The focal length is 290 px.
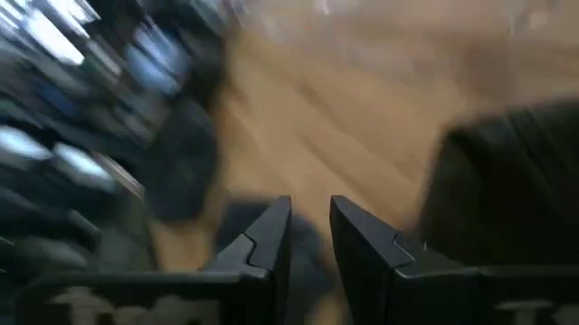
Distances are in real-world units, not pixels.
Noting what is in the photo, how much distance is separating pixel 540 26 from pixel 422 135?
11.9 cm

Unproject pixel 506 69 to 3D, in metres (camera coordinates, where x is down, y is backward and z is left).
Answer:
(-0.075, -0.236, -0.176)

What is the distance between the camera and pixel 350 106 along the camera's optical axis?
326 mm

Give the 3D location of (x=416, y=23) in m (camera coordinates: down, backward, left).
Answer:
(-0.146, -0.305, -0.134)

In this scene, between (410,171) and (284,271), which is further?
(410,171)

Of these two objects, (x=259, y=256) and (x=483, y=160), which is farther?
(x=483, y=160)

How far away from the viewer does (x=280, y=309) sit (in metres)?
0.076

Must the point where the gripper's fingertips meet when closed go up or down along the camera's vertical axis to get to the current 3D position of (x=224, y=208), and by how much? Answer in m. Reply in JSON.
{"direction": "down", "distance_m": 0.046}

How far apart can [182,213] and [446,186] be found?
0.381 meters

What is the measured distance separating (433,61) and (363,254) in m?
0.263

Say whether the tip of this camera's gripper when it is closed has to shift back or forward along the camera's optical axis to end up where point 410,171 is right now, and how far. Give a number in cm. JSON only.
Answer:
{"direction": "forward", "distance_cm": 15.0}

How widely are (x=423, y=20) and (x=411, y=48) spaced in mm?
32

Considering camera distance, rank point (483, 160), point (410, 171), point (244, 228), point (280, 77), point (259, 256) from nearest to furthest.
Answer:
point (259, 256) → point (483, 160) → point (410, 171) → point (244, 228) → point (280, 77)

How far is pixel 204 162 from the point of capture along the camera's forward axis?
45.8cm

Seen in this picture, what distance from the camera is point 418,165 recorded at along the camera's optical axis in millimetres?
256

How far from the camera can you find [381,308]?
2.63 inches

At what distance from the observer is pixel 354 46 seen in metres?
0.352

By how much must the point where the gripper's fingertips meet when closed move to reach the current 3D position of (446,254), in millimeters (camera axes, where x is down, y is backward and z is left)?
(51, -112, -109)

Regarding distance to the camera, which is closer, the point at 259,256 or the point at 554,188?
the point at 259,256

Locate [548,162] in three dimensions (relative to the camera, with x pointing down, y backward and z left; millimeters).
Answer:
(0, -200, -178)

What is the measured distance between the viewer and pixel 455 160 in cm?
23.8

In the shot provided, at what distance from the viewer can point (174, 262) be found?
17.44 inches

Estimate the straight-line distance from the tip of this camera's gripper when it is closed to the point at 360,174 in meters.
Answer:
0.191

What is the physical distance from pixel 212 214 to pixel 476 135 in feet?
1.098

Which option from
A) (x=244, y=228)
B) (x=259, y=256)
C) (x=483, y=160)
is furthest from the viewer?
(x=244, y=228)

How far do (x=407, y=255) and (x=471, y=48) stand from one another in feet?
0.879

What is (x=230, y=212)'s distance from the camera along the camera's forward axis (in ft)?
1.309
